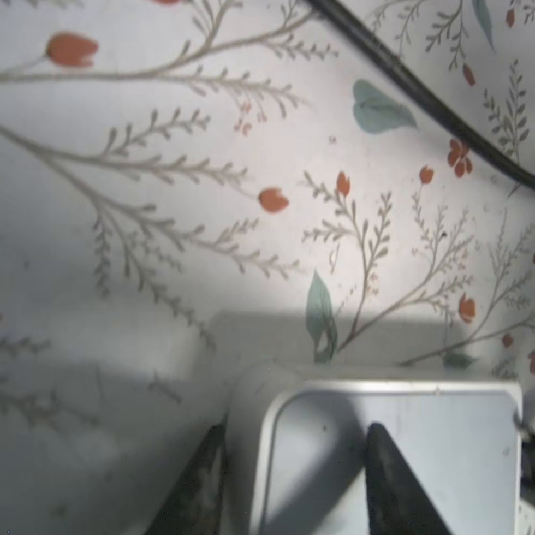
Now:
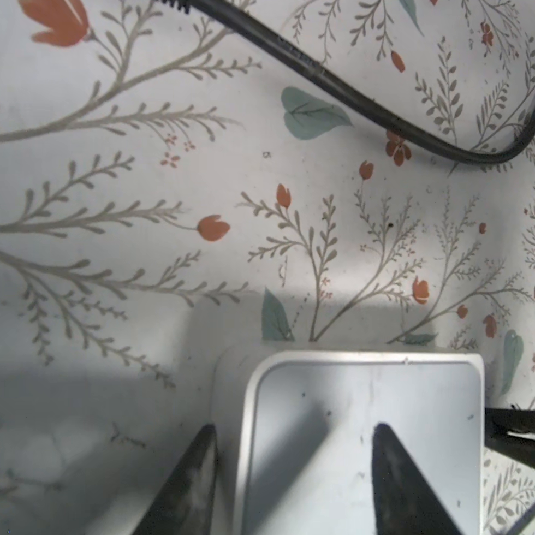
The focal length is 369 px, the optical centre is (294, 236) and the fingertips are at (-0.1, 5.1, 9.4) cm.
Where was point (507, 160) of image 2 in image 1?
out of view
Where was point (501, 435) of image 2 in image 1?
out of view
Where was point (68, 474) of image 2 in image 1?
[105, 411]
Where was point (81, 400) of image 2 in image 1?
[128, 341]
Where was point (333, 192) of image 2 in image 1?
[392, 190]
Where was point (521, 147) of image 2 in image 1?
out of view
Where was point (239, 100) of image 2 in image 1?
[313, 83]
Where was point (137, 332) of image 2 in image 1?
[189, 286]
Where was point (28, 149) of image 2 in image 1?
[118, 91]
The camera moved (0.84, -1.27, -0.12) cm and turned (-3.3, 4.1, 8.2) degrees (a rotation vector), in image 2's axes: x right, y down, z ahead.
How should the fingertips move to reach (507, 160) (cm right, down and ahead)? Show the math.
Match in image 1: out of view, so can't triangulate
Estimated depth ≈ 19.8 cm
Right of the camera ≈ 11.5 cm
Down from the camera ≈ -3.8 cm
Offset = (right, down, depth) − fingertips = (11.5, -3.8, 19.8) − (-0.1, 5.1, 9.4) = (11.6, -8.9, 10.4) cm
Would the fingertips close on that exact spot? no
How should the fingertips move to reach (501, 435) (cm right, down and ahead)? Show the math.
Match in image 1: out of view, so can't triangulate
Estimated depth ≈ 15.8 cm
Right of the camera ≈ 8.9 cm
Down from the camera ≈ 8.0 cm
Offset = (right, down, depth) − fingertips = (8.9, 8.0, 15.8) − (-0.1, 5.1, 9.4) = (9.0, 2.9, 6.4) cm
Would the fingertips close on that exact spot? no
